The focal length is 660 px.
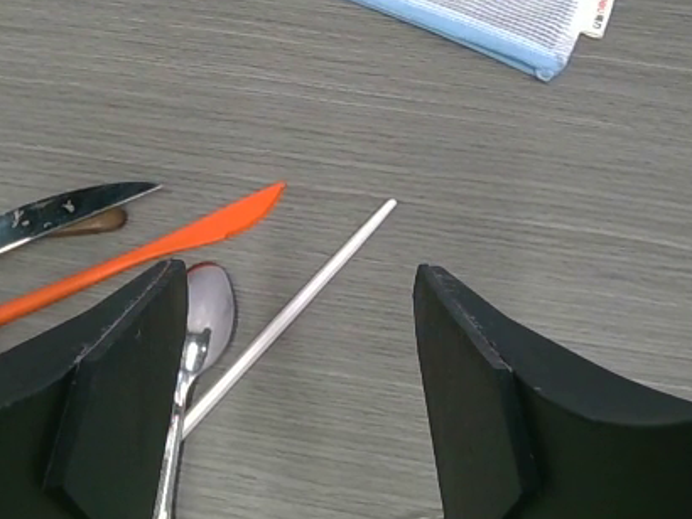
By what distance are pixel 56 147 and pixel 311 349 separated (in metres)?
0.159

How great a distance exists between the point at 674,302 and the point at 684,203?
0.048 m

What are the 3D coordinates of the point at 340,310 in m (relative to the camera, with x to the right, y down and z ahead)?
(-0.003, 0.023, 0.303)

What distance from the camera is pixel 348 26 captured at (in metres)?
0.329

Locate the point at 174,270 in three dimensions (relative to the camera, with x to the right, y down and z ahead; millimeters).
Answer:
(-37, 2, 143)

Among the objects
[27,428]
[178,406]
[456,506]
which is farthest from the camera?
[178,406]

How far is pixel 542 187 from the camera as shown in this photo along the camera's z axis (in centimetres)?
31.6

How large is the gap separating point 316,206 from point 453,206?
0.211 ft

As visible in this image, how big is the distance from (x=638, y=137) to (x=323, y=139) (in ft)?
0.500

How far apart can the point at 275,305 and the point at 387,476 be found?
3.44 inches

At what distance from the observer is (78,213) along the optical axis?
11.75 inches

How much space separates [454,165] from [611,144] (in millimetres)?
77

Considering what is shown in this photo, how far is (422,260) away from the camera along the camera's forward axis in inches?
12.13

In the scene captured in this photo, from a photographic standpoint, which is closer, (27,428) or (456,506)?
(27,428)

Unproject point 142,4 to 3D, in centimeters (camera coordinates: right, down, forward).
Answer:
(-10.6, -13.3, 32.9)

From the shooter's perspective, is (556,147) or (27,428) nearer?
(27,428)

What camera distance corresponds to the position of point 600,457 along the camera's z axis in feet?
0.196

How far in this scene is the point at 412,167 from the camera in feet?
1.037

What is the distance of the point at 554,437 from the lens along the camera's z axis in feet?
0.231

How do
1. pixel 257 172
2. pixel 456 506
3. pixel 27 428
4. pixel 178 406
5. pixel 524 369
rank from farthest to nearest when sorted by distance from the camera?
pixel 257 172
pixel 178 406
pixel 456 506
pixel 524 369
pixel 27 428

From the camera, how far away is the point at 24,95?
31.8 centimetres

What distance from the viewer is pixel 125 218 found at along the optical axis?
30.5cm

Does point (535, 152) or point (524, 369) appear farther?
point (535, 152)
